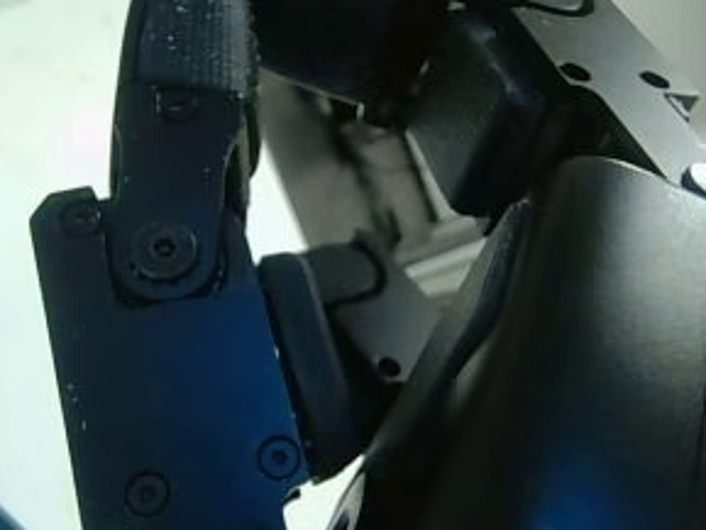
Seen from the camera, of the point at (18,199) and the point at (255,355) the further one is the point at (18,199).
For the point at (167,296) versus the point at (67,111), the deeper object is the point at (67,111).
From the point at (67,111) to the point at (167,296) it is 13 inches.
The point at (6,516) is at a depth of 9 inches.
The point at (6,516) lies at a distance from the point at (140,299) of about 7 inches.
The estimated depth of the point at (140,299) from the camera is 3 inches.
